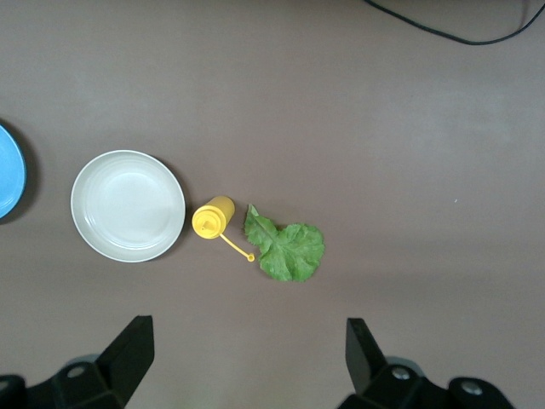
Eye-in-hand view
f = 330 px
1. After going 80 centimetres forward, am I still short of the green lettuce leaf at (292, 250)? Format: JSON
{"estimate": false}
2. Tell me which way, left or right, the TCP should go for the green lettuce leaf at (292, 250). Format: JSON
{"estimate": "right"}
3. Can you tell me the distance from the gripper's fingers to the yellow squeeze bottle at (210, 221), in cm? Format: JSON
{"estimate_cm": 29.5}
